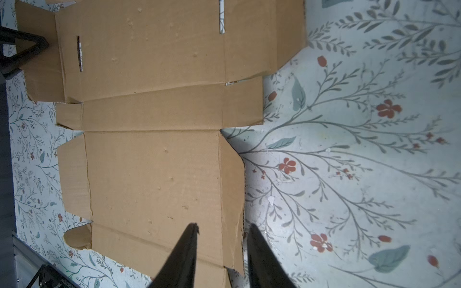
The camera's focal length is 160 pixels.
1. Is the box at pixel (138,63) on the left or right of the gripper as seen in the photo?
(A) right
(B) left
(B)
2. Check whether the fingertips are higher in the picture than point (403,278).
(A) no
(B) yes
(B)
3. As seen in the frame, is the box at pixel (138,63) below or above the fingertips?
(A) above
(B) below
(A)
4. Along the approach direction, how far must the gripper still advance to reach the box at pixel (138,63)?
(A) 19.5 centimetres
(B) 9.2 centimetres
(A)
